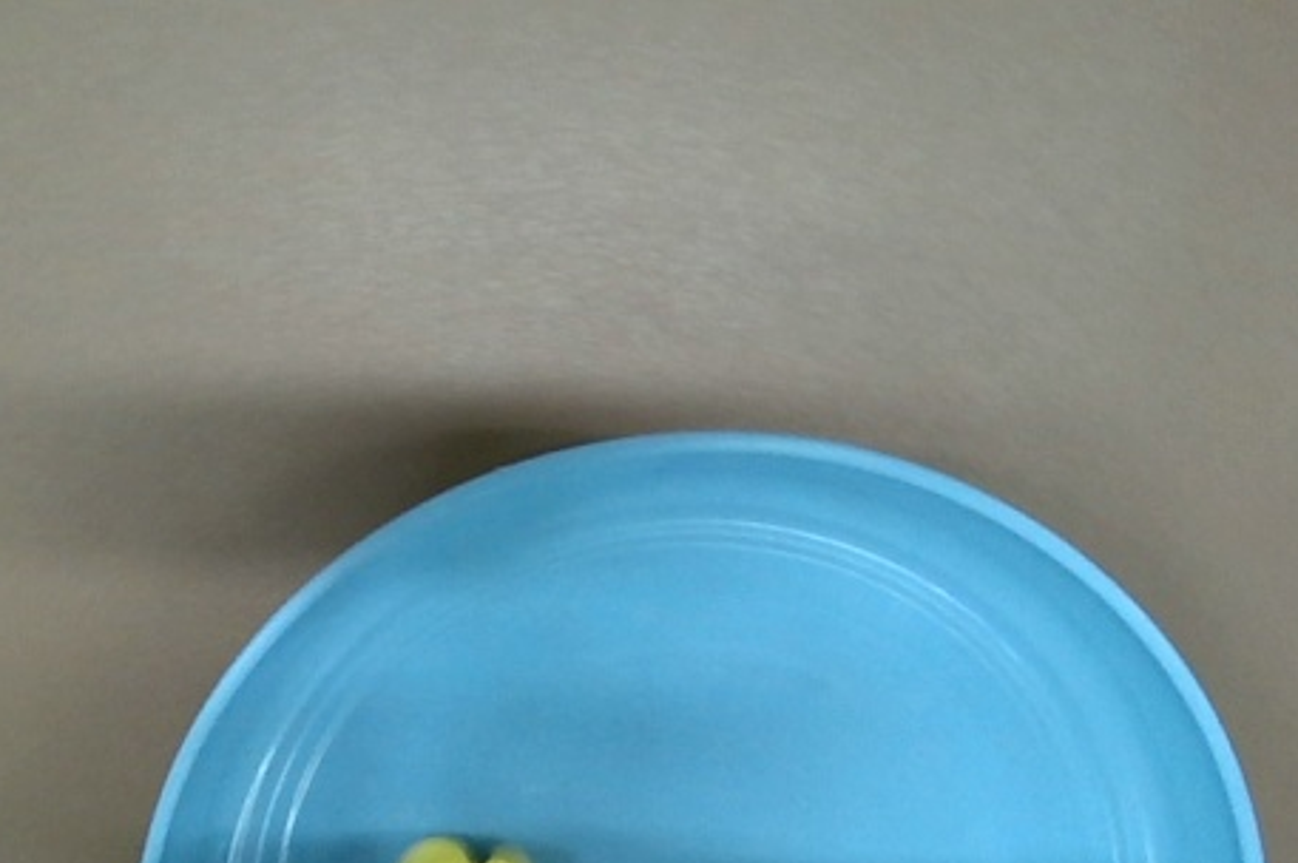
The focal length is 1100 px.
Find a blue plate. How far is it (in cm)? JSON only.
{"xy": [884, 801], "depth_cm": 20.1}
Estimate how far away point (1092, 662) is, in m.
0.19
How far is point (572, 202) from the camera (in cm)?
18.3
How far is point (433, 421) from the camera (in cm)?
19.2
